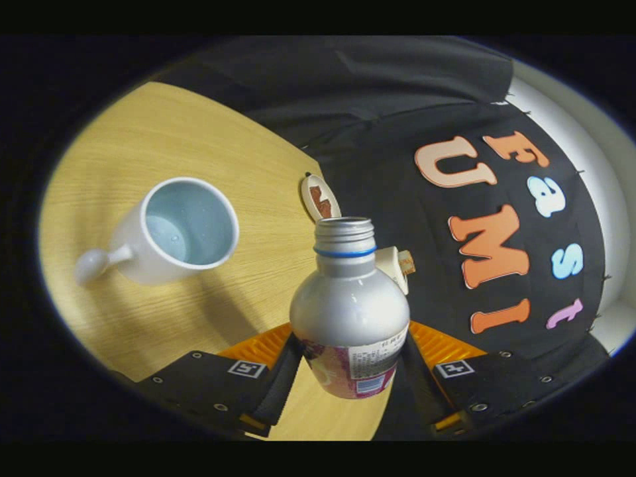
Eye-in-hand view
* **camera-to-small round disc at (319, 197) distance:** 64 cm
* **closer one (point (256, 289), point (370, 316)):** Point (370, 316)
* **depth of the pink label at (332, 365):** 10 cm
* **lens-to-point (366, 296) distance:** 10 cm
